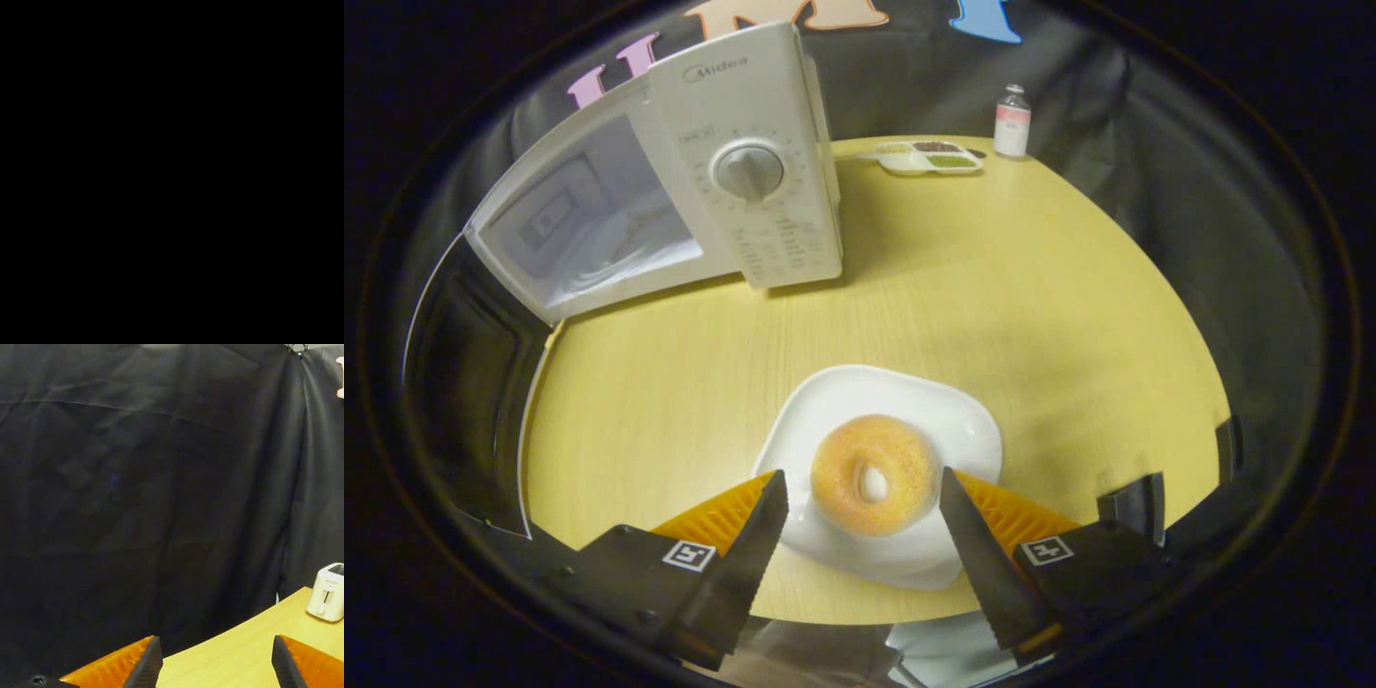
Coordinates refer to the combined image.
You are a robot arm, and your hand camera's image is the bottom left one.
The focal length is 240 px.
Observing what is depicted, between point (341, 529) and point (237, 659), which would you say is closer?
point (237, 659)

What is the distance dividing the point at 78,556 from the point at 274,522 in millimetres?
735

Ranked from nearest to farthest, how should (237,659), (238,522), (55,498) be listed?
(237,659)
(55,498)
(238,522)

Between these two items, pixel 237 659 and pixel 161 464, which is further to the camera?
pixel 161 464

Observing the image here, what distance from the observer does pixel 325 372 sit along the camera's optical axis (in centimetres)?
77.5

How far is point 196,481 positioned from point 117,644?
0.574 meters

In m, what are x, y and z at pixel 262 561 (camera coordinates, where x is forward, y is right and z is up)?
(0.900, 0.362, -0.212)

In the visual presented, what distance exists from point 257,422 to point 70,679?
916 mm

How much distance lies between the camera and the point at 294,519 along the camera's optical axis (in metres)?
0.933

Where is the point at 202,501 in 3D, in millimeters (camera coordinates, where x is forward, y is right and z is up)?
(686, 87, 48)

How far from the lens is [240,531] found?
0.771m

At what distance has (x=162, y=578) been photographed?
637 millimetres

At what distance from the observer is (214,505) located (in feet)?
2.326

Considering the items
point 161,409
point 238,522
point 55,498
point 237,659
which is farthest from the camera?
point 238,522

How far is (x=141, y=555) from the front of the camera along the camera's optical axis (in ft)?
1.976

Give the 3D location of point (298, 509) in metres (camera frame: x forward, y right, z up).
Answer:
(0.922, 0.536, 0.039)

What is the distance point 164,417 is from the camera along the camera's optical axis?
0.603 m

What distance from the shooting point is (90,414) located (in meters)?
0.509

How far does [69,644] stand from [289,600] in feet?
2.303

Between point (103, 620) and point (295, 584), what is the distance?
811 mm

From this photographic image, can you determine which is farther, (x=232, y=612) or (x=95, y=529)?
(x=232, y=612)

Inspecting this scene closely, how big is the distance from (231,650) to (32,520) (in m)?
0.549

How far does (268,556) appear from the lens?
0.929 metres
